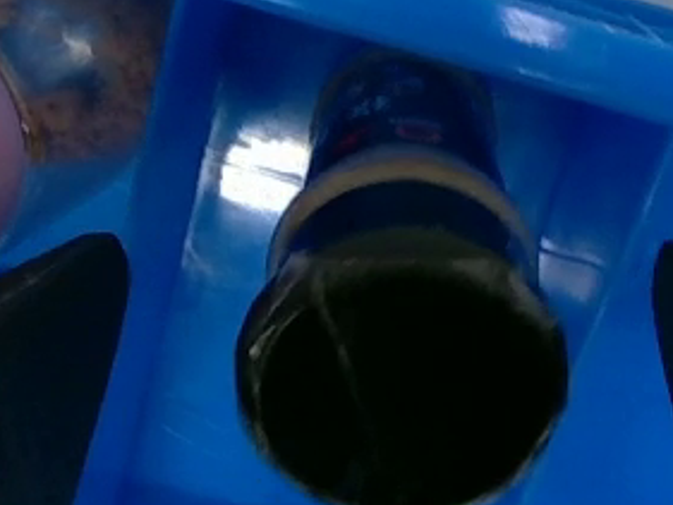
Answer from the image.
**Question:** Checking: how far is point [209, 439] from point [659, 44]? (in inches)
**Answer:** 6.6 in.

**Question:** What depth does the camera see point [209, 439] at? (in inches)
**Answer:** 9.8 in.

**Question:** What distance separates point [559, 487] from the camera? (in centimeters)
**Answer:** 24.8 cm.

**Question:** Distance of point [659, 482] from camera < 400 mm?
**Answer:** Yes.

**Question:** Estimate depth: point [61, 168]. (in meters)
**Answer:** 0.208 m.

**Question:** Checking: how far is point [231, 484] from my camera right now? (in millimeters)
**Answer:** 255 mm.

